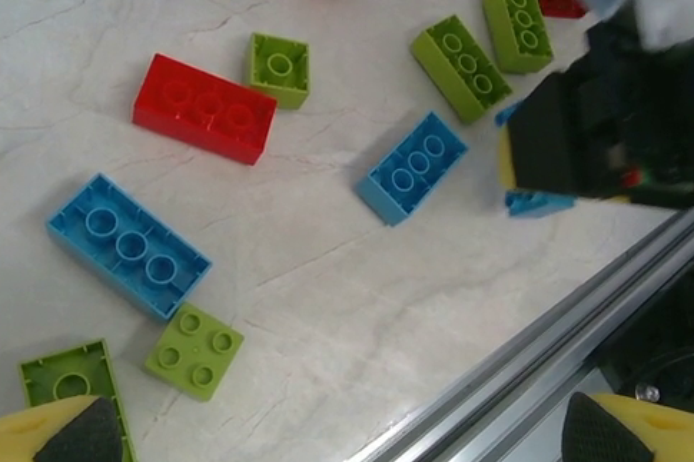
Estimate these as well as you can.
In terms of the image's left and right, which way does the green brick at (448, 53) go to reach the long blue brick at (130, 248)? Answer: left
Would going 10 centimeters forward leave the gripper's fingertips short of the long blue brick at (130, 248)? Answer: yes
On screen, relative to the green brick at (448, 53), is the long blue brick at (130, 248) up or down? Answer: down
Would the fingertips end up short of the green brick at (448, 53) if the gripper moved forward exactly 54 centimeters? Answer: no
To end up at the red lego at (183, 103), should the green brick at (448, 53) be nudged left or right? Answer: left
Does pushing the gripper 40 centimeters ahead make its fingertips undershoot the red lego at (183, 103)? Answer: no
